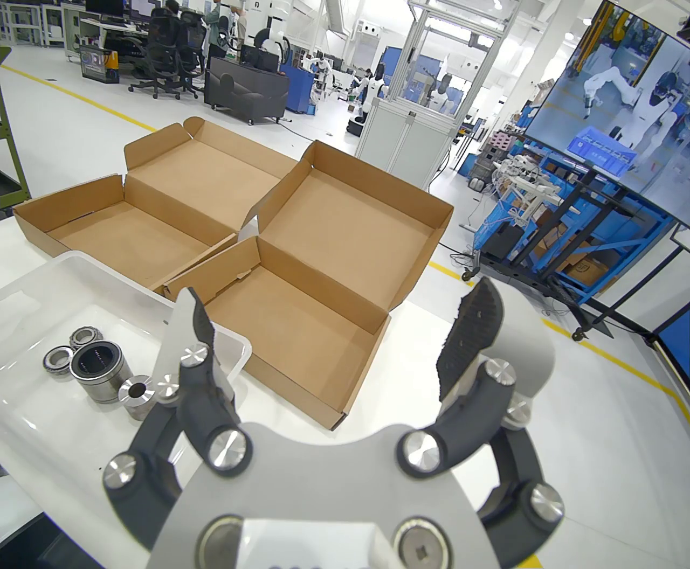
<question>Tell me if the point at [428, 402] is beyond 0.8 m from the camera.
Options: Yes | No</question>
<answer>No</answer>
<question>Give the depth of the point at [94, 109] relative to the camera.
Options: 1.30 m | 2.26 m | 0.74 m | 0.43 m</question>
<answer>2.26 m</answer>
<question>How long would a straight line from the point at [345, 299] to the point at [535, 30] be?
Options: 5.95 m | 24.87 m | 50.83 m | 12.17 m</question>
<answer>5.95 m</answer>
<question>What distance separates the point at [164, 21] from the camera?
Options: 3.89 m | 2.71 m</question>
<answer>2.71 m</answer>
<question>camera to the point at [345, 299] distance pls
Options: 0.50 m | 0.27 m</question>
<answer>0.50 m</answer>
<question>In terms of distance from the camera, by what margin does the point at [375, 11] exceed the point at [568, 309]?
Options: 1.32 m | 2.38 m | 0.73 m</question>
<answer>2.38 m</answer>
